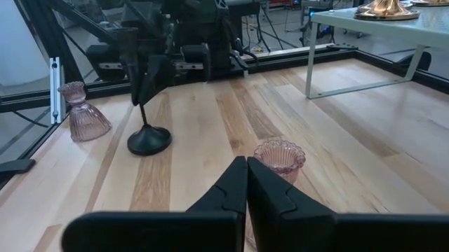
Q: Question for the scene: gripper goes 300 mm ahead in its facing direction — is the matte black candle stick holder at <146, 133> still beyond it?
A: No.
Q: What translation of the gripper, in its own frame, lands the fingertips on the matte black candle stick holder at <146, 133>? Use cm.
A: 13.4 cm left, then 7.8 cm down, then 23.3 cm forward.
